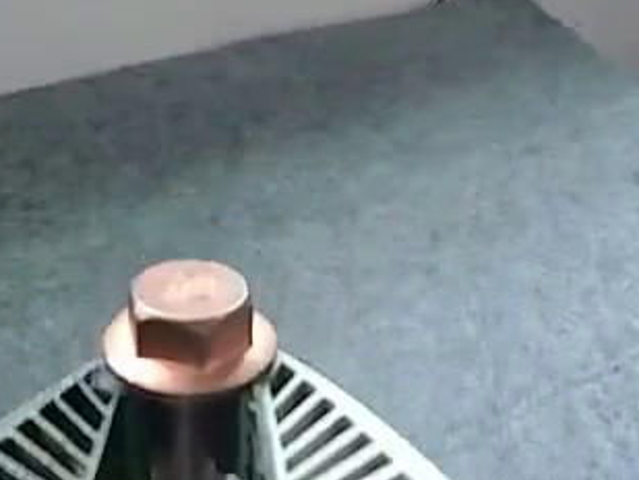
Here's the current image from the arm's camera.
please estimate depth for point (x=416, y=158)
approx. 20.4 in

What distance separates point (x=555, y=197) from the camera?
approx. 20.8 in

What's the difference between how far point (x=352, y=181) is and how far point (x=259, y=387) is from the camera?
approx. 14.9 in

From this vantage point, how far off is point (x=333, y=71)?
approx. 21.8 in

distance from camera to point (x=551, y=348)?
approx. 17.6 in

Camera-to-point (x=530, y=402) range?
approx. 16.5 in

